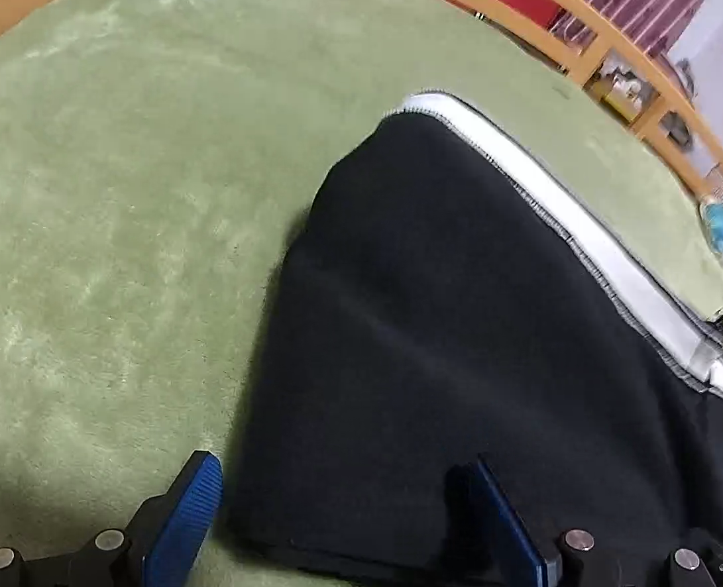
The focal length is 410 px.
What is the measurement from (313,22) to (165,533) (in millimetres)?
510

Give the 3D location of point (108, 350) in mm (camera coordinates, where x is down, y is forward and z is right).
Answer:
(17, 117, -85)

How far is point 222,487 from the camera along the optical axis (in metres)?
0.11

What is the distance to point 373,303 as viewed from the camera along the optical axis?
0.15 meters

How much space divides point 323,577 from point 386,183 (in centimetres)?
15.8

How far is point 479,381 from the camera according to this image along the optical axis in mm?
152

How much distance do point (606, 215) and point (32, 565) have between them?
55.1cm

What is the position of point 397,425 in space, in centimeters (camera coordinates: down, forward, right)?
(4.2, 12.7, 1.2)

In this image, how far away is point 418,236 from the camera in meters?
0.17

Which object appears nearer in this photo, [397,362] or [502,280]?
[397,362]

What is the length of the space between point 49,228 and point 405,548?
0.18 metres

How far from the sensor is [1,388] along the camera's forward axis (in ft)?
0.30

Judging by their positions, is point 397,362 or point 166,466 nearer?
point 166,466

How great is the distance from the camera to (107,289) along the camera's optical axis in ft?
0.42

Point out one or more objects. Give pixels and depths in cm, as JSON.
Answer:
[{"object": "wooden shelf", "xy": [643, 89], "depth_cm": 157.7}]

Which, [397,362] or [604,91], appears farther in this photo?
[604,91]

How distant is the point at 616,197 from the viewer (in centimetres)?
51.1

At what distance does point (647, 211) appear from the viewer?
1.919 ft
